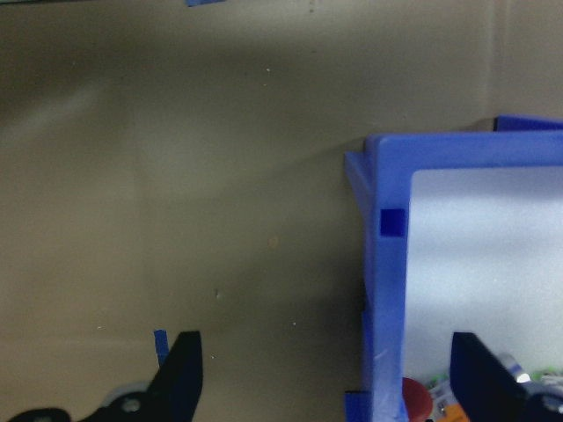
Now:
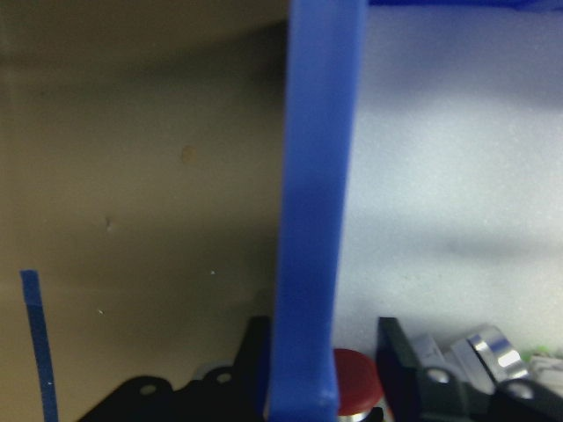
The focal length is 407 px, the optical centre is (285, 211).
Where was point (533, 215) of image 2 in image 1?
[531, 273]
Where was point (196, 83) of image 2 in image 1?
[277, 193]
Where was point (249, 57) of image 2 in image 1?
[314, 173]
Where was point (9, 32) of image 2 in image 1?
[146, 169]
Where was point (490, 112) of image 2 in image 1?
[492, 204]
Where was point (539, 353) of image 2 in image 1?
[548, 373]
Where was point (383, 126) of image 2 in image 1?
[415, 218]
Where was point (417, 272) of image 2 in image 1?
[449, 318]
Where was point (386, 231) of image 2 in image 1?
[423, 291]
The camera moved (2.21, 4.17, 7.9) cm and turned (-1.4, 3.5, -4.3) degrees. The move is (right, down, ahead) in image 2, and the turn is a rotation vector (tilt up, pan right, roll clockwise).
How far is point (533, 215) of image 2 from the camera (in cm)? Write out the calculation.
In image 1: (531, 273)
Lens distortion: small
With the camera's turn undone = (531, 273) rotated by (1.4, -3.5, 4.3) degrees = (493, 278)
Parallax in y = 278 - 215 = 63 px
Pixels from centre = 278 - 211 = 67 px
Depth = (focal length * move down - pixels from centre * move ahead) / parallax = (407 * 4.17 - 67 * 7.9) / 63 = (1697.19 - 529.3) / 63 = 1167.89 / 63 = 18.5 cm
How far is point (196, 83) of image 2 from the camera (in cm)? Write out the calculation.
In image 1: (277, 193)
Lens distortion: small
With the camera's turn undone = (277, 193) rotated by (1.4, -3.5, 4.3) degrees = (254, 181)
Parallax in y = 181 - 83 = 98 px
Pixels from centre = 181 - 211 = -30 px
Depth = (focal length * move down - pixels from centre * move ahead) / parallax = (407 * 4.17 - (-30) * 7.9) / 98 = (1697.19 - (-237)) / 98 = 1934.19 / 98 = 19.7 cm
